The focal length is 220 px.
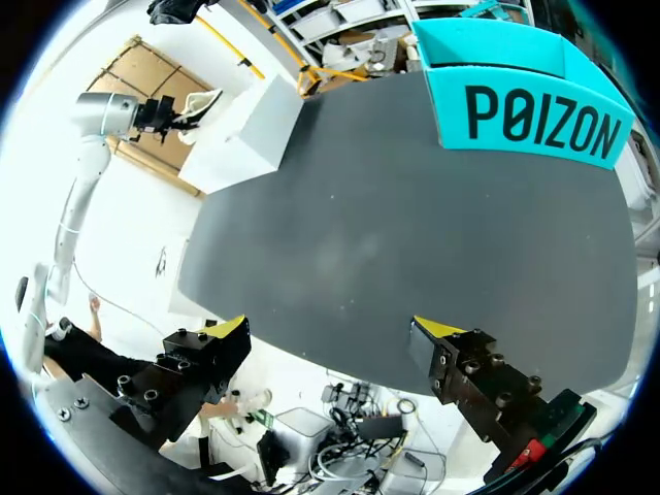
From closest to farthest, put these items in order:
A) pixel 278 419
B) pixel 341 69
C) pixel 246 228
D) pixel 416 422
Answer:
1. pixel 246 228
2. pixel 416 422
3. pixel 278 419
4. pixel 341 69

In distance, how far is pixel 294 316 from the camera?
347mm

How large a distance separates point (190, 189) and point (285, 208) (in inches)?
49.24

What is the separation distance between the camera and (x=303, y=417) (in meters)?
0.81

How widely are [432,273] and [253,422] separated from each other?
171.4 cm

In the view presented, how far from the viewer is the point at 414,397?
702 millimetres

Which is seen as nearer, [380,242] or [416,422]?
[380,242]

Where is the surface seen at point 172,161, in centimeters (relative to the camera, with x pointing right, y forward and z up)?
(-103.4, 106.6, 54.4)

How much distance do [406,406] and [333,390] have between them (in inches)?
13.38

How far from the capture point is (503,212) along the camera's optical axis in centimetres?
23.2

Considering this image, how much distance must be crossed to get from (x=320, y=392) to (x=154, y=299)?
1283mm

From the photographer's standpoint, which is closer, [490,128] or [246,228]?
[490,128]

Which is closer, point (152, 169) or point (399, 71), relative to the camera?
point (152, 169)

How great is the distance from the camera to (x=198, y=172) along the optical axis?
55.3cm

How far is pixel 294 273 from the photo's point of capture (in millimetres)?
375

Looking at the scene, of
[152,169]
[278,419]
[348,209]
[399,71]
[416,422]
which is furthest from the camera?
[399,71]

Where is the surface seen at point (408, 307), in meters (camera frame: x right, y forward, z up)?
(0.101, 0.265, -0.082)

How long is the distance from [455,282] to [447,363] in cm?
20.8

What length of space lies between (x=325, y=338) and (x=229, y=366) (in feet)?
0.80

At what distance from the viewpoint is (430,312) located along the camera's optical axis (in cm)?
24.8

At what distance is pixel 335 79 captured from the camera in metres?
1.94

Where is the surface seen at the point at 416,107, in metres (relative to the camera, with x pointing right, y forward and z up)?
(0.176, 0.365, 0.286)

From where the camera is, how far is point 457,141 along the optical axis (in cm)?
27.8
